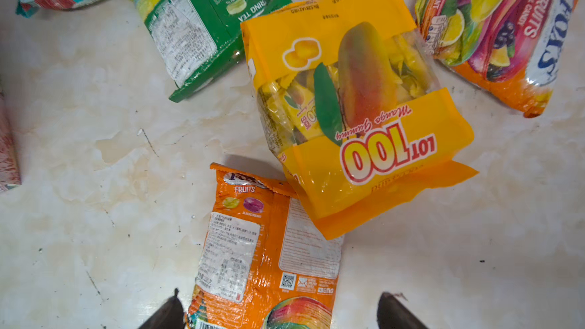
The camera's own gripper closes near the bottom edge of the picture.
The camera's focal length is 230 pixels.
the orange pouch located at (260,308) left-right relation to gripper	left
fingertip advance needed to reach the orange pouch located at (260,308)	5.4 centimetres
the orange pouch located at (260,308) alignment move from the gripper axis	left by 1.3 centimetres; down by 7.8 centimetres
